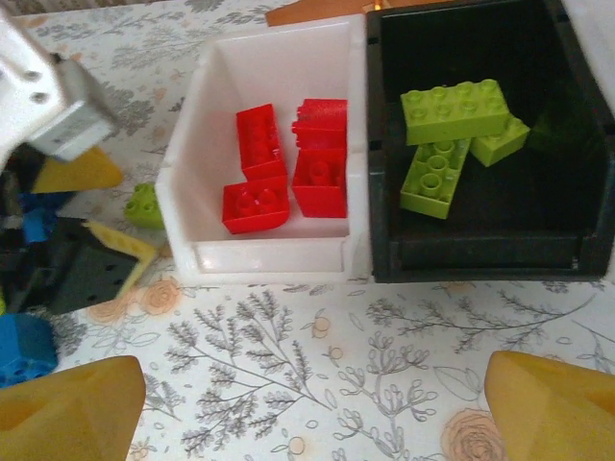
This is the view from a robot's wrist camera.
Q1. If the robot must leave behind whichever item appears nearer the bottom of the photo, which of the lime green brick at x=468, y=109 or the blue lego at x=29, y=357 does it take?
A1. The lime green brick.

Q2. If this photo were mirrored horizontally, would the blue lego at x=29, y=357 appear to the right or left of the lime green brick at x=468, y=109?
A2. Right.

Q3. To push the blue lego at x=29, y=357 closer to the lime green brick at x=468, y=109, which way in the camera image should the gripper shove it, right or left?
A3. Right.

